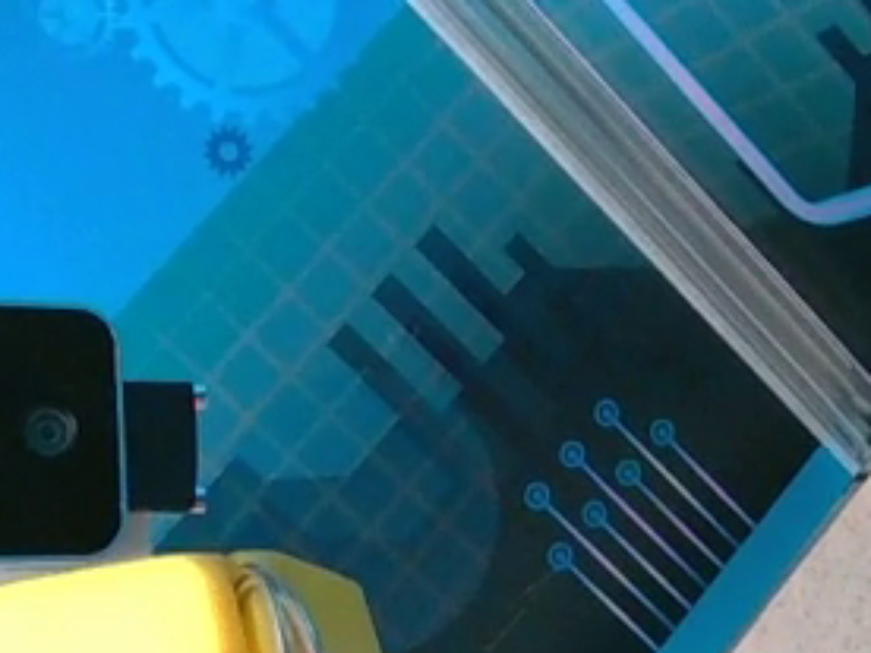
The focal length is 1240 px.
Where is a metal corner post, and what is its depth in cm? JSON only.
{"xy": [509, 29], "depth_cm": 77.3}
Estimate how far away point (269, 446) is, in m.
0.766
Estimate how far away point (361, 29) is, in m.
0.775
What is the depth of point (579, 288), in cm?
81.4
